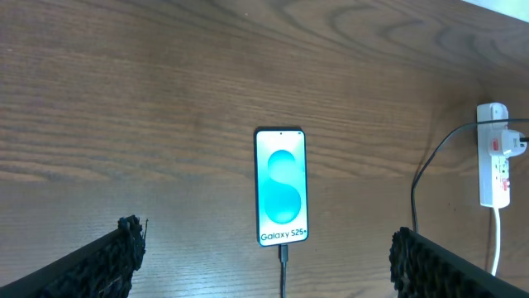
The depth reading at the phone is 0.372 meters.
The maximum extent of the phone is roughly 0.159 meters.
